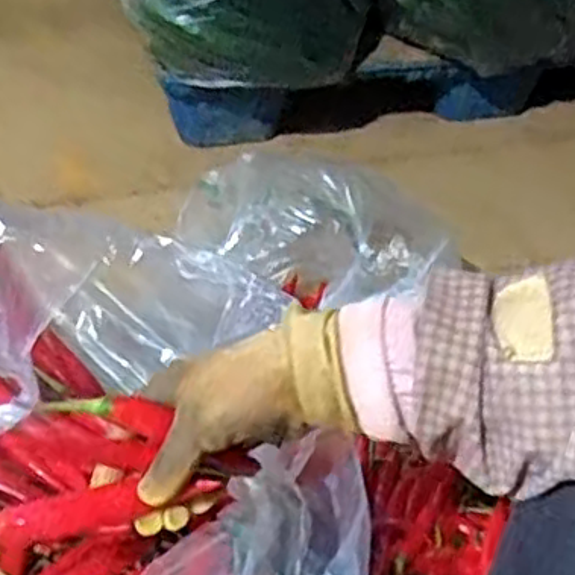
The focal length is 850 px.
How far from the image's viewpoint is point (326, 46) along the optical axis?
4.169 ft

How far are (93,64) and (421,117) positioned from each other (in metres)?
0.645

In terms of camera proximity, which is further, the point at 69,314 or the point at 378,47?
the point at 378,47

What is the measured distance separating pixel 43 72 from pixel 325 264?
769 millimetres

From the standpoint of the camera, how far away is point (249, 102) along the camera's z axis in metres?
1.320

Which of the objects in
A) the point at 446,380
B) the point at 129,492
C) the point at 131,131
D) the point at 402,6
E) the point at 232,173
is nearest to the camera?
the point at 446,380

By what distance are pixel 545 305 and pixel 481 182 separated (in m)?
1.124

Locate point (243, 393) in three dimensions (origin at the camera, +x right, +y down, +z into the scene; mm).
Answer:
(-22, 52, 424)

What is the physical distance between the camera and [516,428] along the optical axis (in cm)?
37.4

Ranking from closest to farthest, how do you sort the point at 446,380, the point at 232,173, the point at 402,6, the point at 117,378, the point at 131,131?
the point at 446,380
the point at 117,378
the point at 232,173
the point at 402,6
the point at 131,131

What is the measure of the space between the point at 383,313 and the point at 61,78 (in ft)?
4.205

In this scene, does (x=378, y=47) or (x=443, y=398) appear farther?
(x=378, y=47)

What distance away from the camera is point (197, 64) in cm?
122.9

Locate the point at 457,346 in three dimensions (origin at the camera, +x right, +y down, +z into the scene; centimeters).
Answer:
(7.3, 2.5, 37.8)

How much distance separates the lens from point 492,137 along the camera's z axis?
1.482m

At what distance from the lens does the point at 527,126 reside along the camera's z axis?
1509 millimetres

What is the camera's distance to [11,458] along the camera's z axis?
2.000ft

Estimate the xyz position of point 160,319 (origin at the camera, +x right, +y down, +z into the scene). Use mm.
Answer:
(-97, 24, 648)

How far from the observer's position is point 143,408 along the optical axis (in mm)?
437

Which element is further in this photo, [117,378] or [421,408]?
[117,378]

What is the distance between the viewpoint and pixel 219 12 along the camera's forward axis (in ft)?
3.834

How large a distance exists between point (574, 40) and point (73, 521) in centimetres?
125.5

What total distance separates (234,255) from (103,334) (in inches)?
10.33
